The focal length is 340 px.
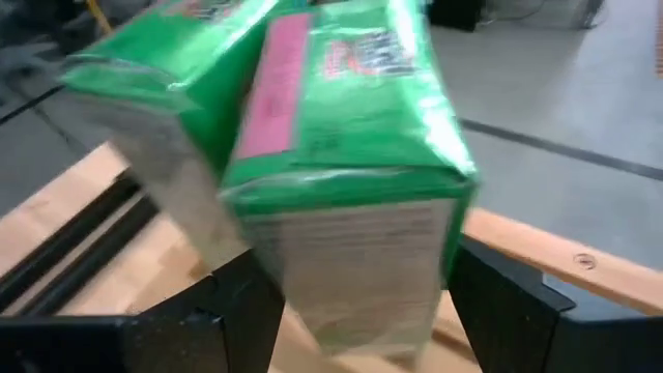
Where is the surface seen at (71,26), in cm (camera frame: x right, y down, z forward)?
(-192.2, -115.9, 239.6)

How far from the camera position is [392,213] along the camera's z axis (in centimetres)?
6.3

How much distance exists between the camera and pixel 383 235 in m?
0.068

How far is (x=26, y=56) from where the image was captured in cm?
226.2

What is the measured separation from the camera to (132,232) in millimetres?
396

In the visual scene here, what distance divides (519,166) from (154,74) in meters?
1.651

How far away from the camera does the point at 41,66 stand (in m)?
2.194

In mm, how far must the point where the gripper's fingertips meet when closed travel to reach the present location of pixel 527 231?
116

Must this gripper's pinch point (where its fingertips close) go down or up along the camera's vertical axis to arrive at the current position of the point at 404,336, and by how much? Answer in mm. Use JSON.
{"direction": "down", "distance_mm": 35}

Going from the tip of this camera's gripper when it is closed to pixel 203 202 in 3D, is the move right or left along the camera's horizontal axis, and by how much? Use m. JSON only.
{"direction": "left", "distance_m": 0.054}

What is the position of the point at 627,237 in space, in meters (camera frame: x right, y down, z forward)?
(1.074, 0.188, 1.239)

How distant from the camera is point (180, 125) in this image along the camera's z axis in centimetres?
8.0

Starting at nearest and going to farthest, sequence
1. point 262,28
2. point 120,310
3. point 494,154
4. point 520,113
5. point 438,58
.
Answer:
1. point 262,28
2. point 120,310
3. point 494,154
4. point 520,113
5. point 438,58

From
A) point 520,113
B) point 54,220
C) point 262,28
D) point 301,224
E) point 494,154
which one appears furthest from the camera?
point 520,113

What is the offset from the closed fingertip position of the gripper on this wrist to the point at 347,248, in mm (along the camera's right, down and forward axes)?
(-9, -6, -37)

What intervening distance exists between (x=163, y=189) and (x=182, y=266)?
0.297 metres

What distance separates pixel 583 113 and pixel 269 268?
207.7cm

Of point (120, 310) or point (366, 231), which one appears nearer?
point (366, 231)

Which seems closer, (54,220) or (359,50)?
(359,50)

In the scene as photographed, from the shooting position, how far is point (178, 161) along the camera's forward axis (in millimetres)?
92

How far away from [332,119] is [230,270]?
40 mm

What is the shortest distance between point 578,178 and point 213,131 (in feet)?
5.606

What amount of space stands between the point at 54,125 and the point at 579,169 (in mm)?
2722

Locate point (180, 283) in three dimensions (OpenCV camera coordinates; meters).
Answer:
(-0.169, 0.103, 0.357)

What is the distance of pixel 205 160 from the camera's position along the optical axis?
0.089 metres

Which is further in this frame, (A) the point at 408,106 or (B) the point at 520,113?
(B) the point at 520,113

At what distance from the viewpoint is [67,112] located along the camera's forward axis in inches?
77.74
